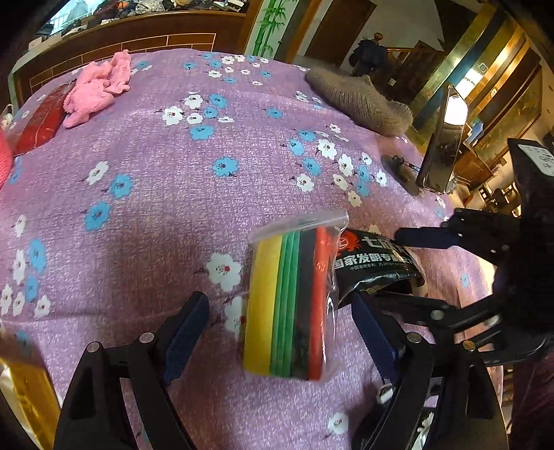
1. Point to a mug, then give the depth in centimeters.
I can't find the mug in this picture.
